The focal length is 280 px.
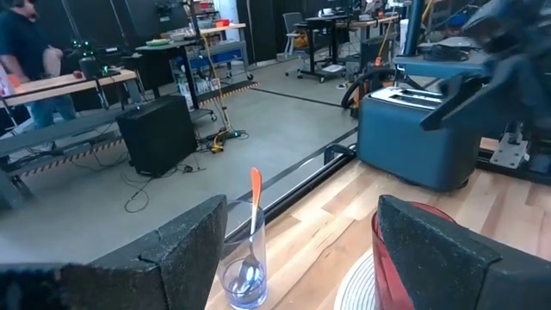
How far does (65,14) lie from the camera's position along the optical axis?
310.9 centimetres

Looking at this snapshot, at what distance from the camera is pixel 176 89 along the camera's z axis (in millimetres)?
3740

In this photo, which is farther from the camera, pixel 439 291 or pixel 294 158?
pixel 294 158

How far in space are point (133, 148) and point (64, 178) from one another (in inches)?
34.04

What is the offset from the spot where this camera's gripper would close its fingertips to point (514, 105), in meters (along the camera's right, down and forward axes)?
(0.204, -0.066, 0.140)

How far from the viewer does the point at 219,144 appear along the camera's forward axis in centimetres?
292.1

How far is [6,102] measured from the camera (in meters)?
1.999

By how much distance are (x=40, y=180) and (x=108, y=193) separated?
927mm

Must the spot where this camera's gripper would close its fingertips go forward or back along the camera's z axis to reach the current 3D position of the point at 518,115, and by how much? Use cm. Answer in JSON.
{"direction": "forward", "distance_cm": 14.0}

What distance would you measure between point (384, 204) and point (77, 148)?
340.6cm

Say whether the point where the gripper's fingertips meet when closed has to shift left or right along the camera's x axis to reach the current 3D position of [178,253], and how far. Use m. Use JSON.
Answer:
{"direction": "left", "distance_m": 0.034}

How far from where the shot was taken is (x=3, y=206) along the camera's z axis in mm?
2317

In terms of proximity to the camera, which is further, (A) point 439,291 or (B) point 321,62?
(B) point 321,62

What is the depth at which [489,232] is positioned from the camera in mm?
487

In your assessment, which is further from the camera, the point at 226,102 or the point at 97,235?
the point at 226,102

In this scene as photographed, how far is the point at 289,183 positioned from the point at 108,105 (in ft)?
7.090

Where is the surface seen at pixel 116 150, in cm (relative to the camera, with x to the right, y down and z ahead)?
(-176.6, -8.2, 303.2)

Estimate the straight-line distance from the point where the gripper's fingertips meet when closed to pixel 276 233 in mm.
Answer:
447

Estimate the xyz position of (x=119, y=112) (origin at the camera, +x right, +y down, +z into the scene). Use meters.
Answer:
(-1.460, -0.417, 2.546)

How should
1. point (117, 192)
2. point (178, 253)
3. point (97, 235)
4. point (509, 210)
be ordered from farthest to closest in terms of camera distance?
point (117, 192) > point (97, 235) > point (509, 210) > point (178, 253)

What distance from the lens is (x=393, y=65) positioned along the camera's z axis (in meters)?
1.179

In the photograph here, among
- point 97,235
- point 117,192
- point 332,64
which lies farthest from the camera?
point 332,64

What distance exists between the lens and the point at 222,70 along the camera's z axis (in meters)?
5.169

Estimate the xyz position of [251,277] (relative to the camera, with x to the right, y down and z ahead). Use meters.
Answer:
(-0.035, 0.161, 0.373)

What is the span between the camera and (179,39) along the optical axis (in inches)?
121.52

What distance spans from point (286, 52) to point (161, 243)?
5.904 m

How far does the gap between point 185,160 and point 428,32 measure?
2242 mm
